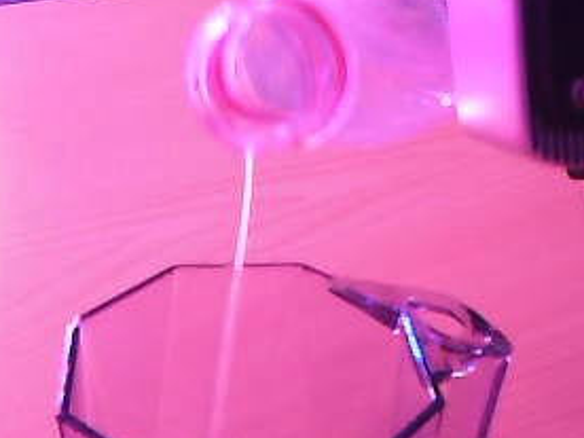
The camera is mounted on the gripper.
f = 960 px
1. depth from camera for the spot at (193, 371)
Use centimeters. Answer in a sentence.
The range from the camera to the spot at (193, 371) is 24.1 cm.
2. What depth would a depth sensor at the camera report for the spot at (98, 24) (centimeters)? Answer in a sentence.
The estimated depth of the spot at (98, 24) from the camera is 71.3 cm.
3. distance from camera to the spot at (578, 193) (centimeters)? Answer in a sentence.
The range from the camera to the spot at (578, 193) is 50.6 cm.
